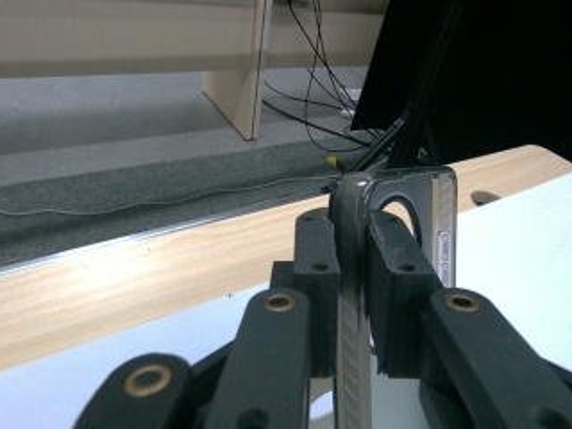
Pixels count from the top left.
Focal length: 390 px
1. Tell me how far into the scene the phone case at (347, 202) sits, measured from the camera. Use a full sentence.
The distance from the camera to the phone case at (347, 202) is 10.6 cm.
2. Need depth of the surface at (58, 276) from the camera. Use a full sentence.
The surface at (58, 276) appears at a camera distance of 30.2 cm.
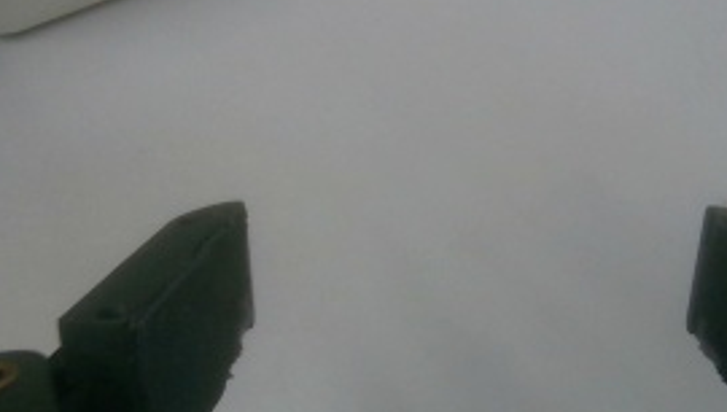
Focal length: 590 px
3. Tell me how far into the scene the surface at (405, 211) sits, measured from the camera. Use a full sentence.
The distance from the camera to the surface at (405, 211) is 23.7 cm.
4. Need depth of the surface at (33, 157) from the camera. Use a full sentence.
The surface at (33, 157) appears at a camera distance of 27.4 cm.
